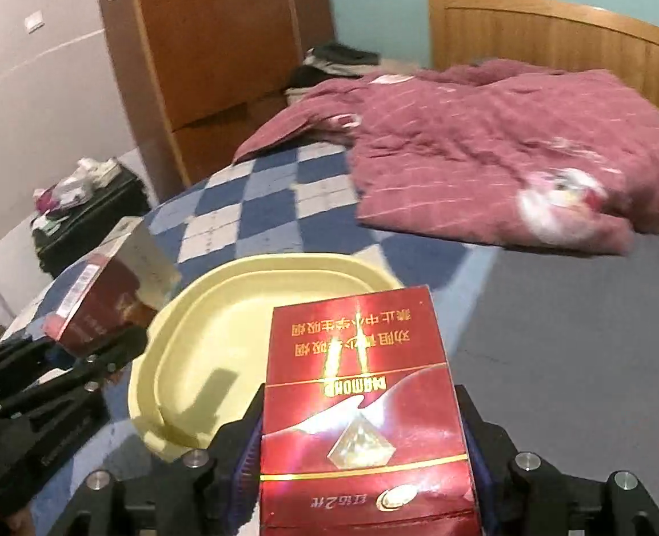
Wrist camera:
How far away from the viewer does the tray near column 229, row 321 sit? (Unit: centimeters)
37.4
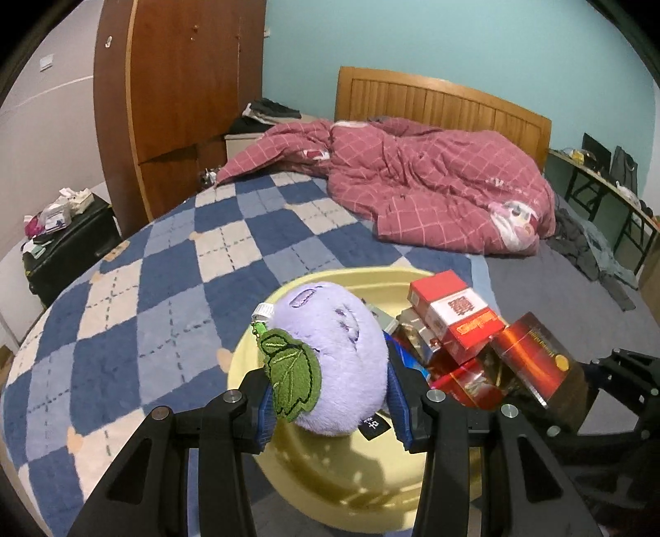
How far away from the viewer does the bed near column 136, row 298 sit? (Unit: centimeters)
28.5
